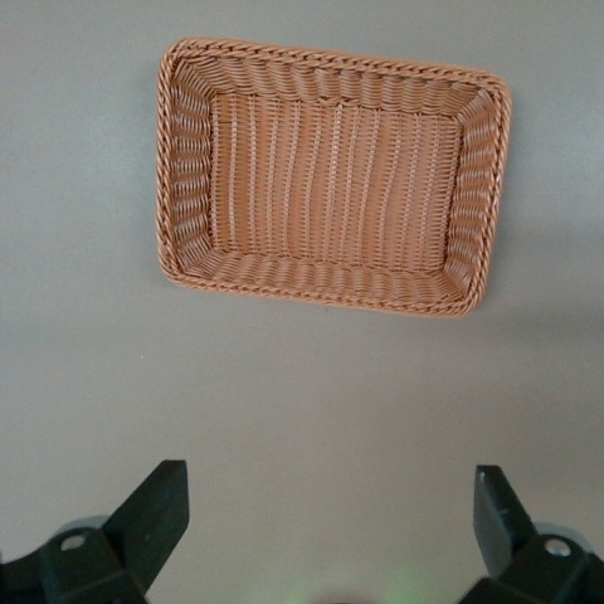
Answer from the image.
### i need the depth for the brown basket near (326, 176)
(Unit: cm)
54.2

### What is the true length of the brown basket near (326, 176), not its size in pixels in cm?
34.1

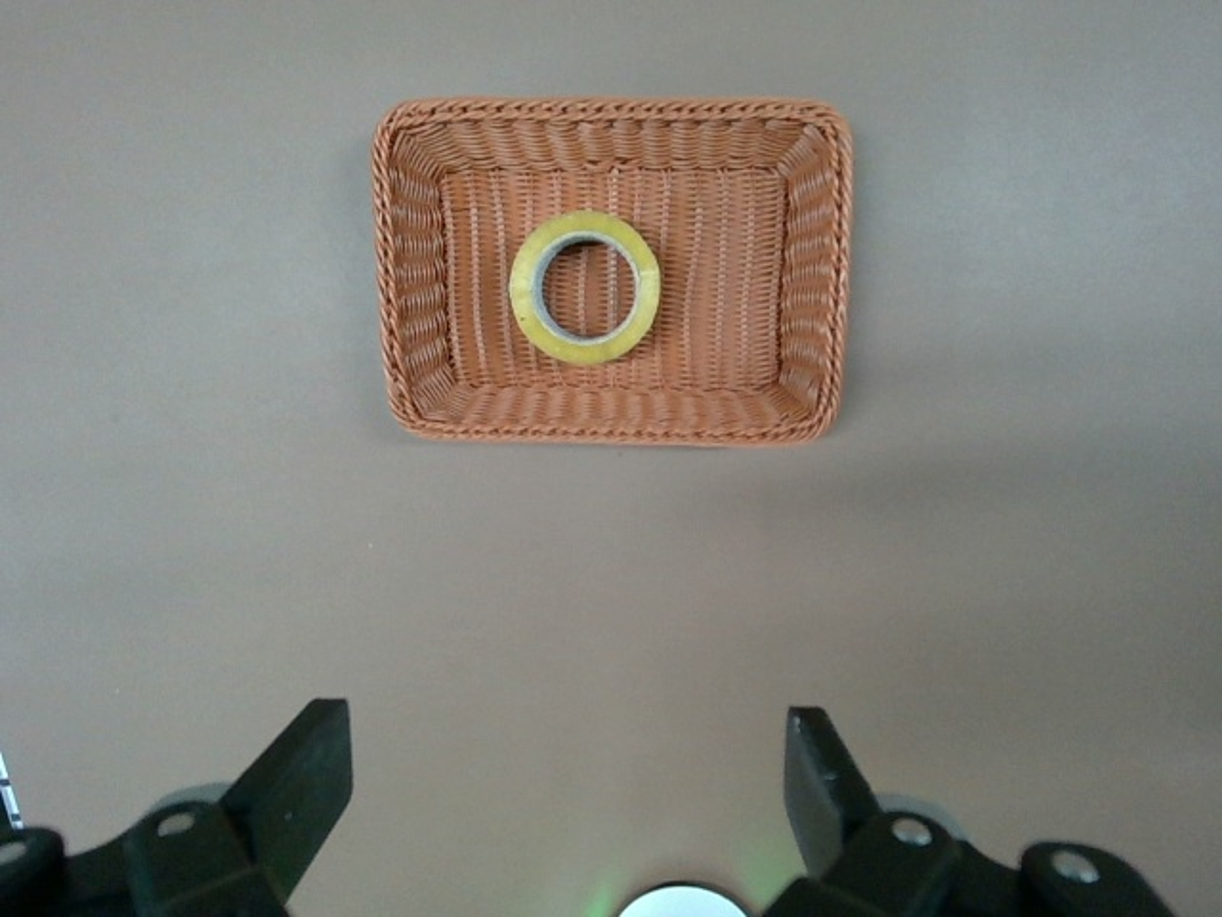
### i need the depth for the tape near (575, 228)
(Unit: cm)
55.0

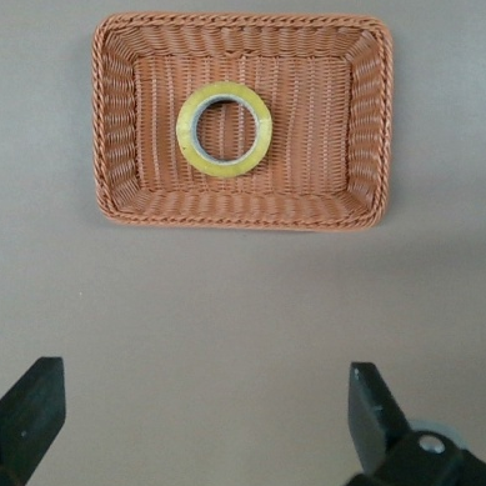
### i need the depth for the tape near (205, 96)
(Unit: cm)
57.4

